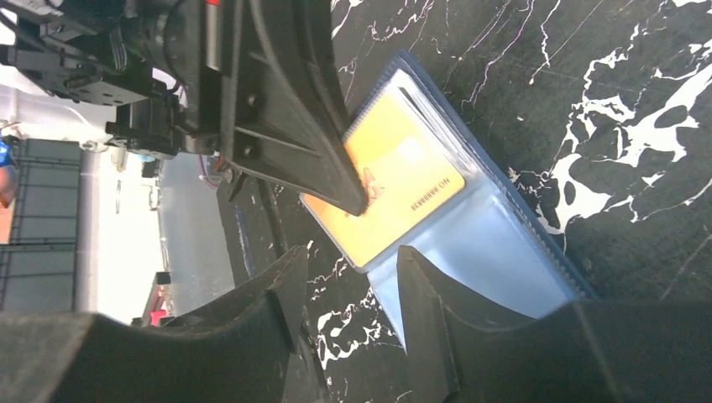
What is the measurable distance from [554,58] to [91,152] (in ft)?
10.052

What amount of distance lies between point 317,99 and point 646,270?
158 millimetres

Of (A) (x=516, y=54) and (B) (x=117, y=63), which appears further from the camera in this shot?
(B) (x=117, y=63)

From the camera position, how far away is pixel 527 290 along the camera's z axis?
149mm

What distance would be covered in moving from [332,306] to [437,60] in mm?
199

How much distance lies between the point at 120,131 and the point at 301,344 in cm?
31.1

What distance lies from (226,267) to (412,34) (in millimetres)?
402

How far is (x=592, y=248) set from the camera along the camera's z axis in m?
0.148

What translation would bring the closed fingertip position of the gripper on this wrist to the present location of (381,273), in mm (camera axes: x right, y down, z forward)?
(21, 19, 47)

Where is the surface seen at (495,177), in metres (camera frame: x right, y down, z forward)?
(0.058, -0.012, 0.151)

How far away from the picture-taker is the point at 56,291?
193.4 cm

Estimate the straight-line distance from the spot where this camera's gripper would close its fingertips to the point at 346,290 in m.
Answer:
0.142

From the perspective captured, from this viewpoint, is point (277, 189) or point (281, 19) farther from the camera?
point (277, 189)

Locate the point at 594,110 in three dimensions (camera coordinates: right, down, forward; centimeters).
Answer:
(9.8, -3.9, 14.9)

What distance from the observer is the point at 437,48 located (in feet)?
0.714

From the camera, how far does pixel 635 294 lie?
136mm

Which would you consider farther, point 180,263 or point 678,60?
point 180,263

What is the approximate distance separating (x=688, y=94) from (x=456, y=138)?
79 millimetres

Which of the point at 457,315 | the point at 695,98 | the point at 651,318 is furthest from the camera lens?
the point at 695,98

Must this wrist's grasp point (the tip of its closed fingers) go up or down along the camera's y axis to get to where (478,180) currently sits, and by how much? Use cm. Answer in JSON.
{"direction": "up", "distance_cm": 2.8}

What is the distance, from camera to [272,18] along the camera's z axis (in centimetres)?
16.2

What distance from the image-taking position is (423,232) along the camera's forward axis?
0.171m

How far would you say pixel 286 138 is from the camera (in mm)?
191

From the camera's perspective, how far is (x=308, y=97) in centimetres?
17.7

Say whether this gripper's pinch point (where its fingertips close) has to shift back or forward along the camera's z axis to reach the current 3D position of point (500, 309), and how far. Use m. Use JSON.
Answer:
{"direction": "back", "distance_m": 0.071}

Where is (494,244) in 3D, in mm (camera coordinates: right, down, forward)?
(58, 17, 154)

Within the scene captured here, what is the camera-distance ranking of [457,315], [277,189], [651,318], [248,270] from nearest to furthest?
[651,318] → [457,315] → [277,189] → [248,270]
